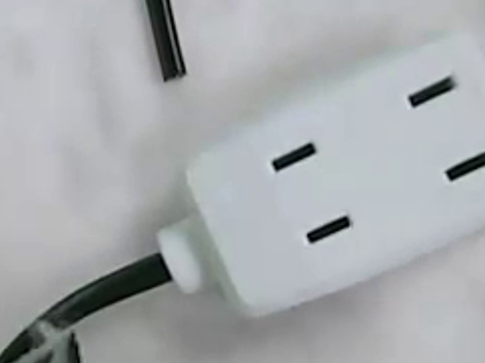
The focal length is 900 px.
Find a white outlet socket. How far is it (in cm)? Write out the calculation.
Location: (368, 172)
Edges: (300, 93), (379, 274)
Size in the image = sqrt((379 - 300)^2 + (274 - 93)^2) = 197 px
True size: about 2.9 cm
Depth = focal length * true size / size in the image = 900 * 2.9 / 197 = 13.2 cm
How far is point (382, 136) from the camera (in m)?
0.131
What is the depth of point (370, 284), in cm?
14.6
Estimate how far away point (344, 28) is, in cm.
14.9
